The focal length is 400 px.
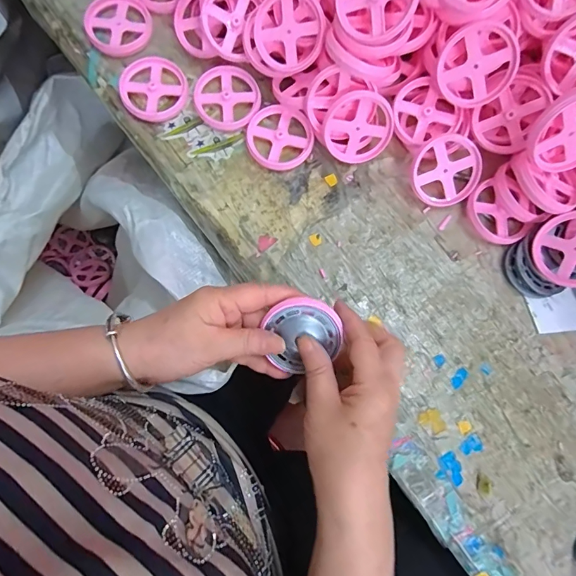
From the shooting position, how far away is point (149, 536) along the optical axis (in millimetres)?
205

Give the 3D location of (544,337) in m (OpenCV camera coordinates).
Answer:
(0.240, 0.047, 0.375)

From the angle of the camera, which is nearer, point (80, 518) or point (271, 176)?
point (80, 518)

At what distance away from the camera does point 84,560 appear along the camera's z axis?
0.183 metres

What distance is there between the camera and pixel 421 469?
0.346 meters

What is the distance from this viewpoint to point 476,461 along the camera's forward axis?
0.349 m

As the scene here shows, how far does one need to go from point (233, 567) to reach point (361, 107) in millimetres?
360

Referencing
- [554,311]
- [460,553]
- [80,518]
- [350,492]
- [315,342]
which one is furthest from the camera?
[554,311]

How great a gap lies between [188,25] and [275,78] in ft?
0.360

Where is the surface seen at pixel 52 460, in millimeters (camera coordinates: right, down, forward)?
(-120, 88, 204)

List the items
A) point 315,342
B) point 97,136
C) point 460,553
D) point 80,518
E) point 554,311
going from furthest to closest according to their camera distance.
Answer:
point 97,136 → point 554,311 → point 460,553 → point 315,342 → point 80,518

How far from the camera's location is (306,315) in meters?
0.304

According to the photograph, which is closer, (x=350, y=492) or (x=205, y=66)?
(x=350, y=492)

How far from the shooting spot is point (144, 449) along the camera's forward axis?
0.818ft

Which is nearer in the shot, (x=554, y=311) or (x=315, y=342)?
(x=315, y=342)

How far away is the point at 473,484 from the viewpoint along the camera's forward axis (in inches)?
13.57

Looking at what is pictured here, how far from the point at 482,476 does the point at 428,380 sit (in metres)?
0.091

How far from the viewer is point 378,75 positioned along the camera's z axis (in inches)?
13.80

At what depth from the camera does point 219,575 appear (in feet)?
0.694

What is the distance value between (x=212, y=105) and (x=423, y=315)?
0.958 feet

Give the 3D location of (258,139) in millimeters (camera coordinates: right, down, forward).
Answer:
(-29, -146, 394)

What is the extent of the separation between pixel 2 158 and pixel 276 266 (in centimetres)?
39.4

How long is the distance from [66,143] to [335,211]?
0.422 metres
